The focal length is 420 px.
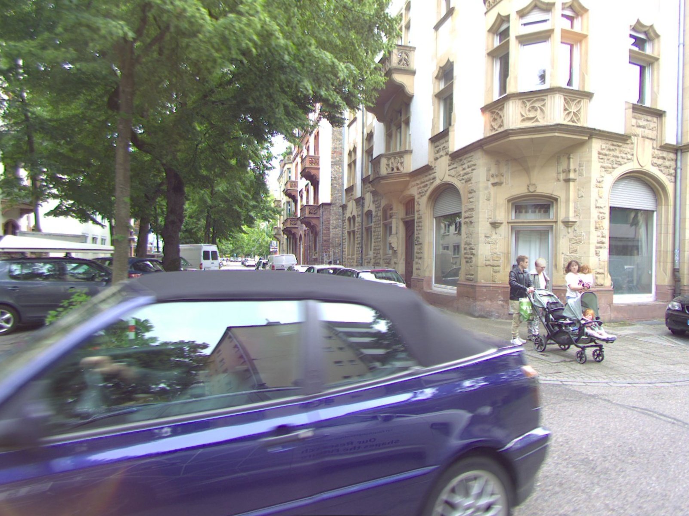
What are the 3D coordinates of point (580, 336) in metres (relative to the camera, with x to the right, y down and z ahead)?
(3.95, 1.27, 7.12)

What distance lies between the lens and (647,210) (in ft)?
39.4

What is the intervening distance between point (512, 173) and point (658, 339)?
486cm

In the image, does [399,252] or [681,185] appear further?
[399,252]

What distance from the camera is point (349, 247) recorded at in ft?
77.7

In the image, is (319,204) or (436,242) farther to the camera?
(319,204)

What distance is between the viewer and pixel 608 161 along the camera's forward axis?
1067cm

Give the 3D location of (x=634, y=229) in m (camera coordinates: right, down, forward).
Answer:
(8.25, -0.78, 12.15)

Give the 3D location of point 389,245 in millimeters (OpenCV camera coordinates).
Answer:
(1824, -483, 17267)

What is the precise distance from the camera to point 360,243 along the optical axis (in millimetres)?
21616

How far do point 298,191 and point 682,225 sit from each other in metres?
33.5

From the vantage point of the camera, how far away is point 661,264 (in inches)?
462

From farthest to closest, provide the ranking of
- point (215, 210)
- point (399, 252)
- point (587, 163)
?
point (215, 210)
point (399, 252)
point (587, 163)

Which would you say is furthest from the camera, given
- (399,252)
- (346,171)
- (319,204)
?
(319,204)

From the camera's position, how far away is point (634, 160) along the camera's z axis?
11.1 metres

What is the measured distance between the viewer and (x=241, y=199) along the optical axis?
108ft

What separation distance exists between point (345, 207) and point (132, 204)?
11130mm

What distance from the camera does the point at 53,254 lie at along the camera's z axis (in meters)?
8.75

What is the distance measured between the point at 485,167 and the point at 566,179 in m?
1.97

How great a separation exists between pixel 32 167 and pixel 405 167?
1128 cm

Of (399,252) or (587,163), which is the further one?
(399,252)

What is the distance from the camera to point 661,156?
11.6m

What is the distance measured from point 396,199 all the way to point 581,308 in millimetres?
10450
